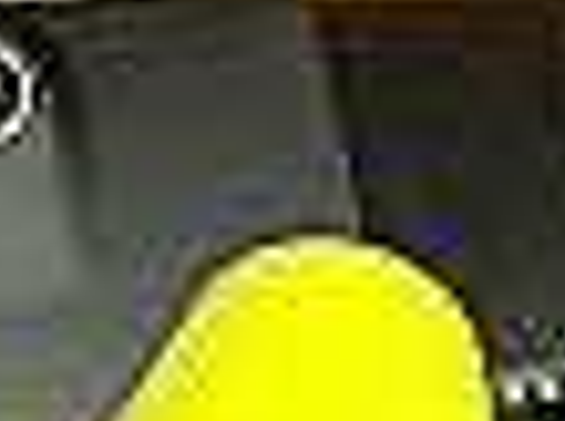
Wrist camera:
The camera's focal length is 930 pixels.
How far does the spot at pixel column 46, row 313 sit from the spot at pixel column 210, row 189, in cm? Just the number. 9.6
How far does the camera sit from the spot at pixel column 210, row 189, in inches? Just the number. 17.7
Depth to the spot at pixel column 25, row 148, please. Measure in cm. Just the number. 44.0
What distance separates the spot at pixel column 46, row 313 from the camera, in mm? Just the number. 418
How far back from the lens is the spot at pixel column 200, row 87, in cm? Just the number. 46.8
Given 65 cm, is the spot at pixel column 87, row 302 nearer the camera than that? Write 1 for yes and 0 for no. 1
